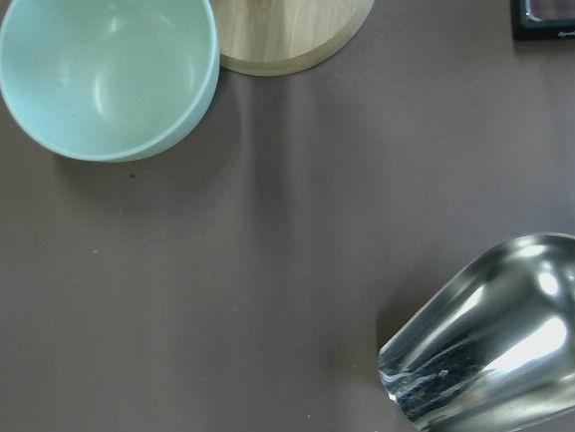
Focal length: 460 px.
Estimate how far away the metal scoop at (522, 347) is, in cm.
26.5
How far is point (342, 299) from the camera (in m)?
0.30
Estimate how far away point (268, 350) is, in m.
0.30
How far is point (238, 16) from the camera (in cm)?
31.3
